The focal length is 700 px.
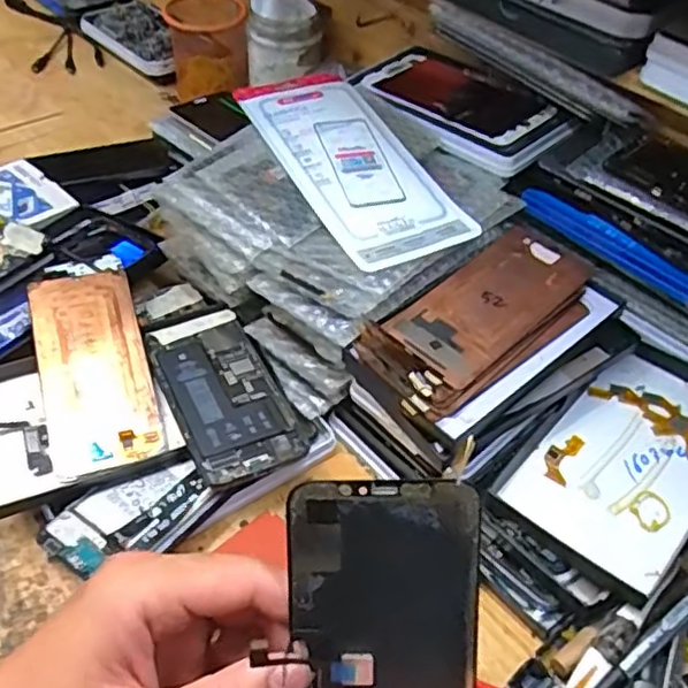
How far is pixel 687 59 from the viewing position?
42.4 cm

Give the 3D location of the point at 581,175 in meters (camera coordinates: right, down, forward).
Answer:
(0.161, -0.114, 0.475)

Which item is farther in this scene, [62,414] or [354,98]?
[354,98]

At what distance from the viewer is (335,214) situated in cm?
46.9

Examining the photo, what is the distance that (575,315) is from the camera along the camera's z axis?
0.47 metres

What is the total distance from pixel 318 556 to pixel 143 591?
0.06 m

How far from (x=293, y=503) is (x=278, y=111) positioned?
1.197 ft

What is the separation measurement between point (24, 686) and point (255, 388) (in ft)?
0.87

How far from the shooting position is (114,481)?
0.44m

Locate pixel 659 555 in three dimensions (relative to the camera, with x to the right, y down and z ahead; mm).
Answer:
(179, 120, 397)

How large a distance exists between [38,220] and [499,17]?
404 mm

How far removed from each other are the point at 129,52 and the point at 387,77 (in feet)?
1.29

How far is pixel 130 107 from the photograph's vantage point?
30.99 inches

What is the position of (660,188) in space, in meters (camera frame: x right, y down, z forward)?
(0.204, -0.100, 0.451)

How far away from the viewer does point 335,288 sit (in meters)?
0.44

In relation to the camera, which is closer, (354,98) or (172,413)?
(172,413)

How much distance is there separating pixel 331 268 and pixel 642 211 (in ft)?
0.67

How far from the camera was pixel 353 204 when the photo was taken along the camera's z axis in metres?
0.47

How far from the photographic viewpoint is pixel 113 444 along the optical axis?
0.45 metres

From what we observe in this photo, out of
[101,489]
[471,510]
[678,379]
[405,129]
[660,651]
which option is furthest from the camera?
[405,129]

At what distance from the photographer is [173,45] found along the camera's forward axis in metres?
0.81

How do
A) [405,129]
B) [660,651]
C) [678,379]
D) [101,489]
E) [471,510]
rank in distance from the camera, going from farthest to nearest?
[405,129], [678,379], [101,489], [660,651], [471,510]

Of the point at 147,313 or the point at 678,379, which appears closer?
the point at 678,379
